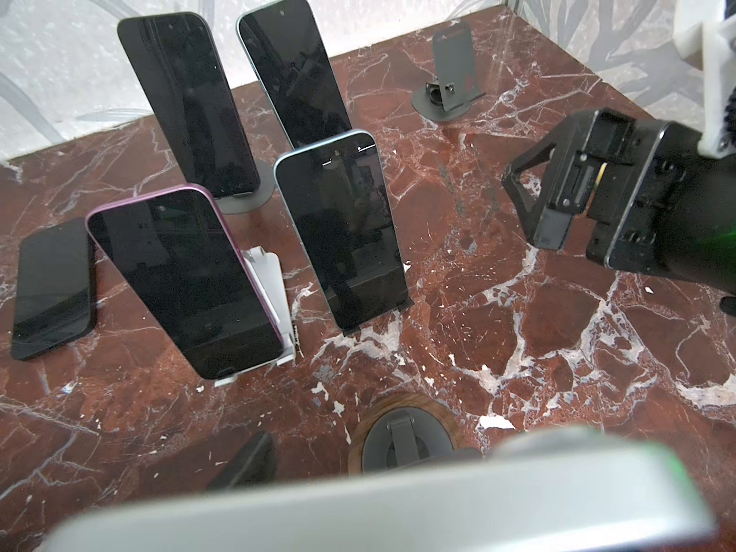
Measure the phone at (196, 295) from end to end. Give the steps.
Physical size ≈ 14.5 cm
Endpoints: (140, 196), (239, 371)
Apparent size = √((239 − 140)² + (371 − 196)²) = 201 px
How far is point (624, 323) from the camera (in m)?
0.294
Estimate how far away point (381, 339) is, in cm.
29.5
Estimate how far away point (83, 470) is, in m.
0.253
